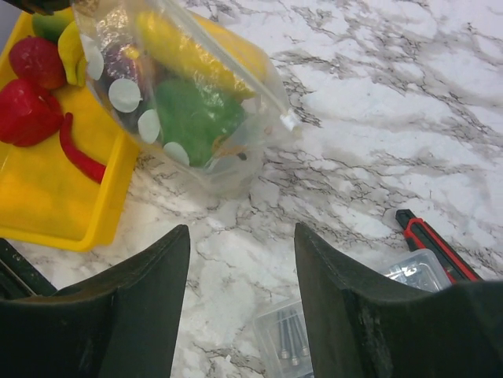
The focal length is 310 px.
Input: Along the approach direction, how far must the gripper still advance to reach the red-and-black utility knife at column 428, row 240? Measure in cm. Round it.
Output: 9 cm.
Input: How far would my fingertips travel in a straight line to get to the green toy vegetable at column 192, row 110? Measure in cm. Round it.
Output: 14 cm.
Input: if the hand moves 6 cm straight ahead, does it still fall short of the yellow toy fruit at column 181, row 47
Output: Yes.
Input: L/R offset to the red-and-black utility knife at column 428, row 240 from the tips? Measure in cm. Round it.
Output: Right by 20 cm.
